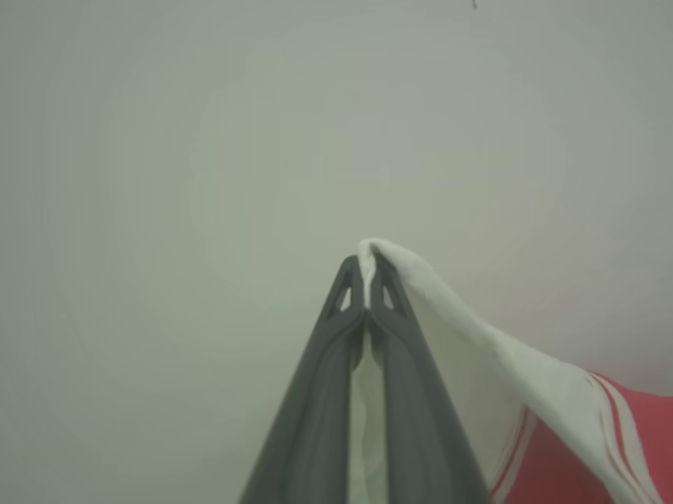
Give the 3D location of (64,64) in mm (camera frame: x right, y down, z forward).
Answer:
(-221, -153, 288)

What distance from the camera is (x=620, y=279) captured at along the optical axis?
29.7 cm

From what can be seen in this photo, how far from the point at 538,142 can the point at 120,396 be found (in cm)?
44.7

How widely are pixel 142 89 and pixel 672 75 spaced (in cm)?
46.9

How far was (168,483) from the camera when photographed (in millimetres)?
353

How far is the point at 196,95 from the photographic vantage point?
0.945ft

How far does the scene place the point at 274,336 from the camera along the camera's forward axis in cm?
32.1

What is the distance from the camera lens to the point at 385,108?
283 mm

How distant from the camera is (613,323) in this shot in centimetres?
30.4

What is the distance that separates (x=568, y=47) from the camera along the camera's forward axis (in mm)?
266

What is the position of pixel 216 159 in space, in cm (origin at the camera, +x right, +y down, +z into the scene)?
(-9.9, -7.8, 29.6)

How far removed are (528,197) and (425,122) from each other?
0.116 m

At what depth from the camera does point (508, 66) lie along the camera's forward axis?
0.893 feet

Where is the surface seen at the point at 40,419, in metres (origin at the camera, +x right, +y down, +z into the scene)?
(-0.280, 0.159, 0.346)

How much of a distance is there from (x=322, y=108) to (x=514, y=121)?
6.63 inches

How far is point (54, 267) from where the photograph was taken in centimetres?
31.7

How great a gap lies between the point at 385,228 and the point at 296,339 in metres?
0.130

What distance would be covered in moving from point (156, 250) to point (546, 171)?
0.351m
